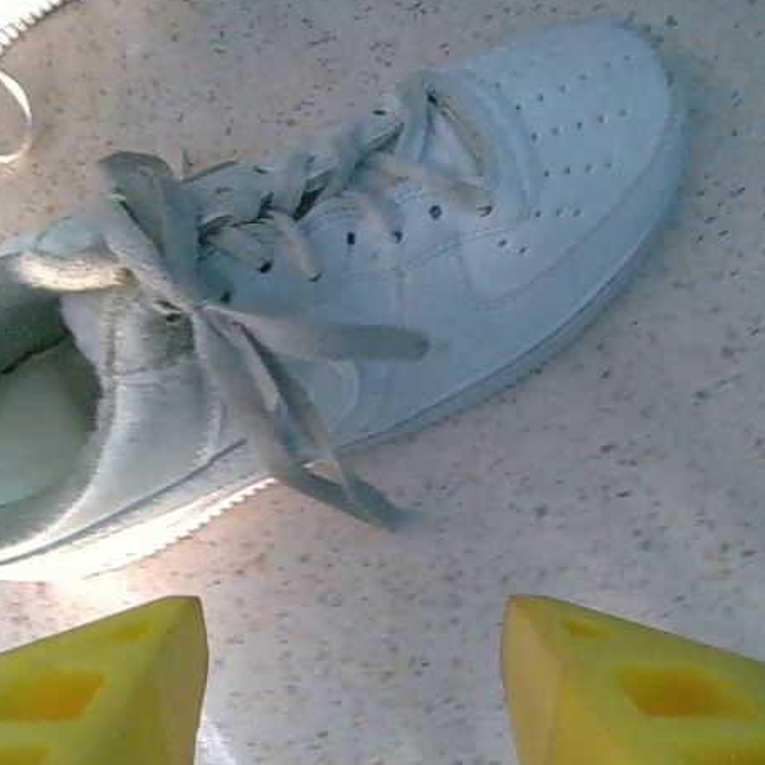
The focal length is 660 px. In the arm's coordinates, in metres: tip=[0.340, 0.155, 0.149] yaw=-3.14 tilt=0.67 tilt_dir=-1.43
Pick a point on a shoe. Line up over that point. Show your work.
Shoe: at (170, 352)
Going straight down, the gripper lands at: (397, 567)
Offset right in the picture ≈ -0.046 m
Offset up in the picture ≈ 0.053 m
Picture right, in the arm's axes = (cos(yaw), sin(yaw)) = (cos(-3.14), sin(-3.14)) = (-1.000, -0.002)
Picture up, in the arm's axes = (-sin(yaw), cos(yaw)) = (0.002, -1.000)
Move = offset right * picture right + offset up * picture up = -0.046 * (-1.000, -0.002) + 0.053 * (0.002, -1.000) = (0.046, -0.053) m
New position = tip + move = (0.340, 0.155) + (0.046, -0.053) = (0.386, 0.102) m
Distance to move = sqrt(0.046^2 + (-0.053)^2) = 0.070 m
Lined up to begin with (within 0.02 m)? 0.070 >= 0.02, so no
